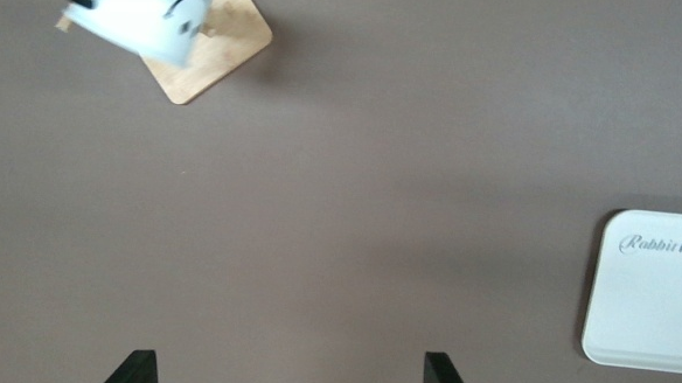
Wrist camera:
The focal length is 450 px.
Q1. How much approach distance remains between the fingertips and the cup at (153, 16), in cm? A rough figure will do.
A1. 17 cm

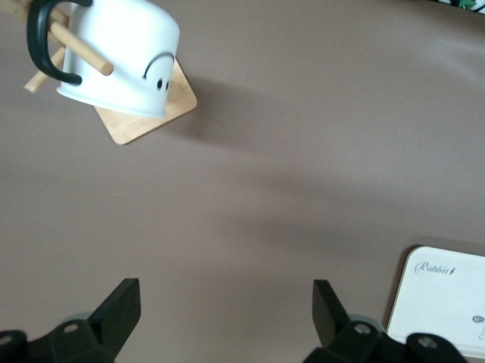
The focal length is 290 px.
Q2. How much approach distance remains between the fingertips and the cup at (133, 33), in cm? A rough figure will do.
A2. 7 cm

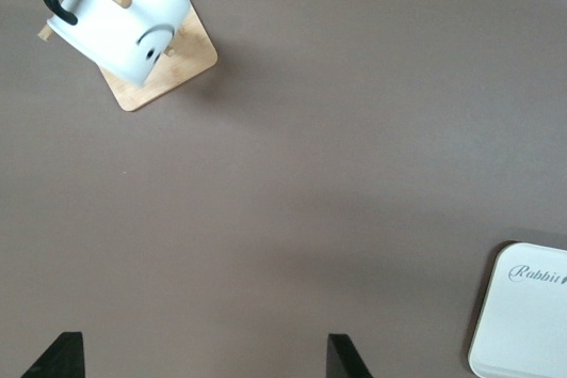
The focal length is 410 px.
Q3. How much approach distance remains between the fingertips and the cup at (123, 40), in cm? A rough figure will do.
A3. 18 cm

